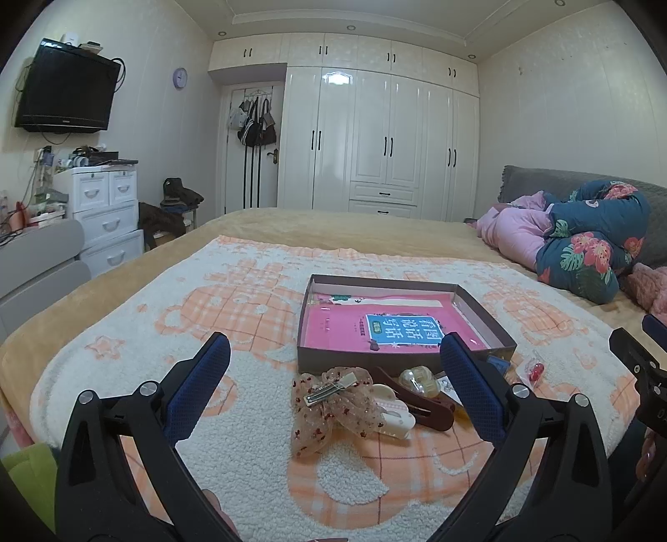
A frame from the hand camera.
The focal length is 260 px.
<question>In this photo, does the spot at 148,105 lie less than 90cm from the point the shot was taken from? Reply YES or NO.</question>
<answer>NO.</answer>
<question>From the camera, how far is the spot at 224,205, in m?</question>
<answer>Maybe 3.247m.</answer>
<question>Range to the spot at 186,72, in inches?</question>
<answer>I'd estimate 69.0in.</answer>
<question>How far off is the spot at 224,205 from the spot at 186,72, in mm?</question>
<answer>1894mm or so.</answer>
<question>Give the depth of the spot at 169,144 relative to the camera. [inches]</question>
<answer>74.5in, roughly.</answer>
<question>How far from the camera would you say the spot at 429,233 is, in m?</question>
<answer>The camera is 1.286m from the spot at 429,233.</answer>
